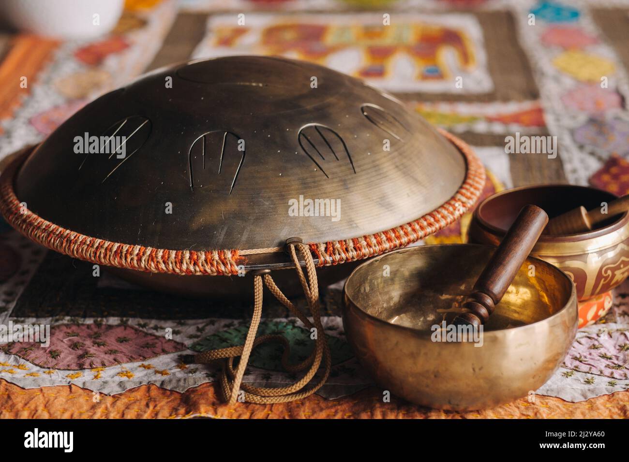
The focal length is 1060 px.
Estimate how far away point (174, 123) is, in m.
0.770
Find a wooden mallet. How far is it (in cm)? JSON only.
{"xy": [503, 267], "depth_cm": 69.9}
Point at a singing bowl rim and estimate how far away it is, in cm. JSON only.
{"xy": [494, 332], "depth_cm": 64.0}
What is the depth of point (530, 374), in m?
0.661
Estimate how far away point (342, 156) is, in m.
0.765
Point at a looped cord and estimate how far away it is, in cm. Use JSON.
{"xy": [252, 342], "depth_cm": 70.8}
